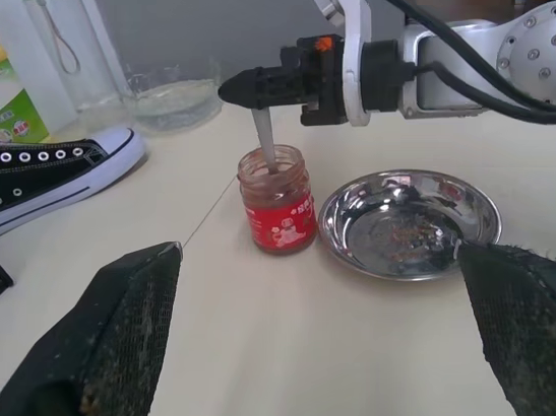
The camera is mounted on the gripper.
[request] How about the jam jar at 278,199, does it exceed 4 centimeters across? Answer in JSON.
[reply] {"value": true}
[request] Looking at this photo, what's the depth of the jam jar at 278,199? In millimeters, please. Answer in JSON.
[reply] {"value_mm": 328}
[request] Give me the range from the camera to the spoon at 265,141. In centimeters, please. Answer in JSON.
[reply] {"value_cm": 32.2}
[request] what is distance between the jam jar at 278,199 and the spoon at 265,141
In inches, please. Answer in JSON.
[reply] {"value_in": 1.9}
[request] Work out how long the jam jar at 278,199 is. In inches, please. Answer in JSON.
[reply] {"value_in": 3.2}
